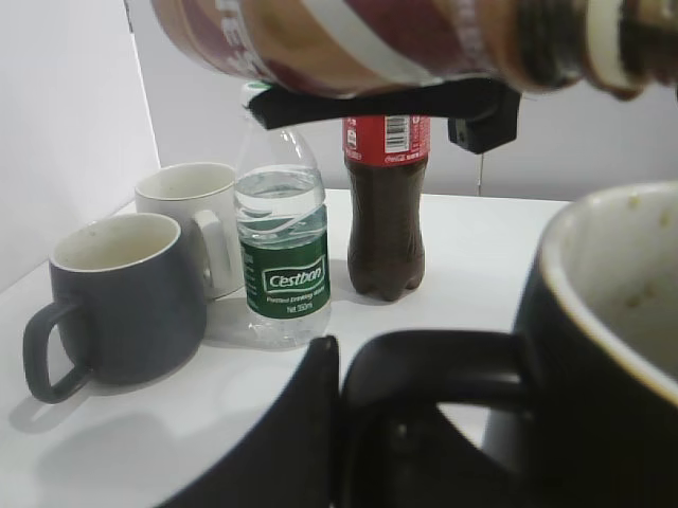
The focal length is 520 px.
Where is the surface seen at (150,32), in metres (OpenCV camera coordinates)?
(-0.217, -0.233, 0.604)

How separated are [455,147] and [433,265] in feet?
0.665

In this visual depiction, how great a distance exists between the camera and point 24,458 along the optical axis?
285 mm

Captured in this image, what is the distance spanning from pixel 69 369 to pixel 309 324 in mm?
161

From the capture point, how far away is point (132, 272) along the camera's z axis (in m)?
0.304

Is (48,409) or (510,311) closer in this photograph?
(48,409)

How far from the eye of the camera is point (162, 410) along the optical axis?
0.316m

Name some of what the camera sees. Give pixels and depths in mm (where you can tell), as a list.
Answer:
- Cestbon water bottle [281,255]
- handle [440,365]
- dark-grey mug [118,297]: 304 mm
- cola bottle [384,202]: 379 mm
- white mug [196,227]: 382 mm

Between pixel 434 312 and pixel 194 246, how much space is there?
18.7 cm

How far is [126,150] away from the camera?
1.995 ft

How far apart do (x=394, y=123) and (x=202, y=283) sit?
0.605 ft

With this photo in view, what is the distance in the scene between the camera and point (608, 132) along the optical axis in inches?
21.86

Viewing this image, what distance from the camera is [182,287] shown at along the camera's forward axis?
0.334m

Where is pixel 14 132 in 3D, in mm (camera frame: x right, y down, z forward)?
(-279, -87, 452)

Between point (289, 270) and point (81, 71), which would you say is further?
point (81, 71)

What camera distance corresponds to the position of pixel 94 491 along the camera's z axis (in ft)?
0.874

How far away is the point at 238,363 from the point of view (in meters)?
0.350
